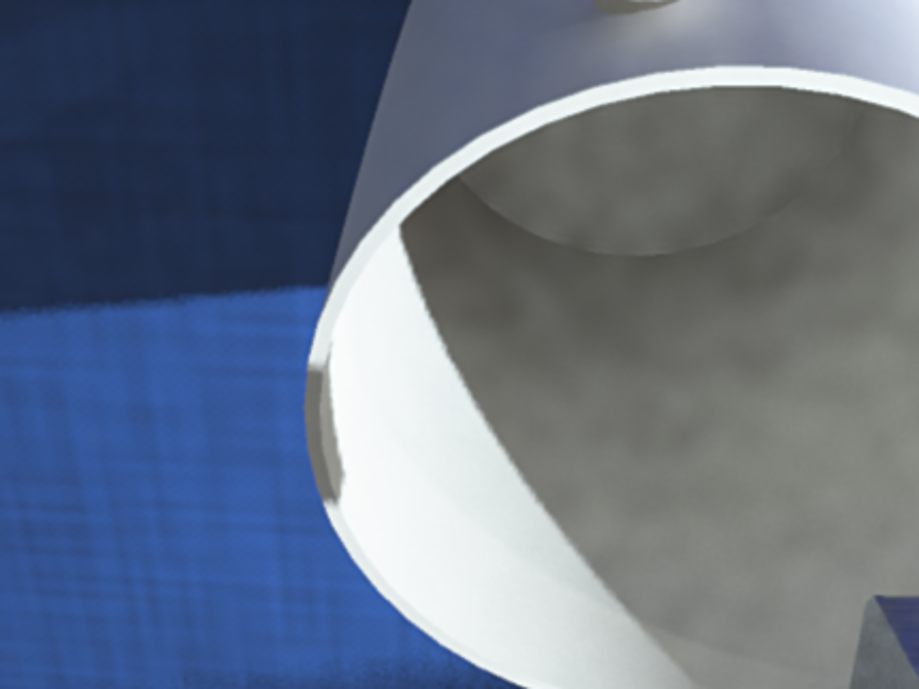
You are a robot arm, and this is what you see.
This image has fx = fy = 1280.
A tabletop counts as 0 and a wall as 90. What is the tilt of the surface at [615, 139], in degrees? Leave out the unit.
0
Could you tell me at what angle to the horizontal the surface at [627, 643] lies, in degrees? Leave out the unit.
90
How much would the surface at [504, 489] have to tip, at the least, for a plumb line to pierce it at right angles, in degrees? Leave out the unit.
90
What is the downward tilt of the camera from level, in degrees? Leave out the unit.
55
